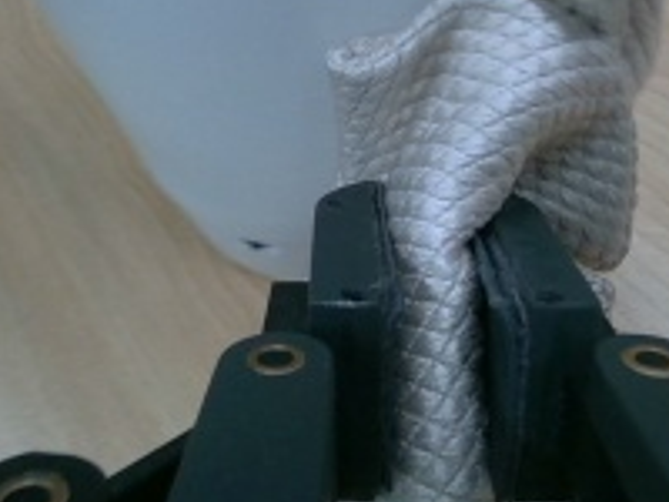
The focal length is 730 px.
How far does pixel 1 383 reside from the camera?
16.5 centimetres

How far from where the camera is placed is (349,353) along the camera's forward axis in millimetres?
76

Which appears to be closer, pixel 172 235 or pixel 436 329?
pixel 436 329

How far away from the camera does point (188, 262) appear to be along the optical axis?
0.557 ft

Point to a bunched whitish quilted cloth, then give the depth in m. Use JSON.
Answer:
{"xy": [520, 112], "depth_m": 0.085}

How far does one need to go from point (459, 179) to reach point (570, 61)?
19 millimetres

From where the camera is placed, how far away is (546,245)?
0.277 feet

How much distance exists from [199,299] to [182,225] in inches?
0.78

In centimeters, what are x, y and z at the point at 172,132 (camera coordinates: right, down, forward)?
(-2.6, -1.9, 11.7)

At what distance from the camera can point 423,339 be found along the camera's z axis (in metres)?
0.085

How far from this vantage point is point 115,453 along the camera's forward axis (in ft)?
0.504

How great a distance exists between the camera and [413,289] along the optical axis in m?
0.087

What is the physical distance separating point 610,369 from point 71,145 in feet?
0.525

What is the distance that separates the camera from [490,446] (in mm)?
84

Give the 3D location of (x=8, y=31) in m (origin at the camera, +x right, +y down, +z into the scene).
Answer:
(-0.096, -0.065, 0.213)

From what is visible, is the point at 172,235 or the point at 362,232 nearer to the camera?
the point at 362,232

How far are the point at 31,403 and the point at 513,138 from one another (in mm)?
124

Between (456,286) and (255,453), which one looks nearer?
(255,453)
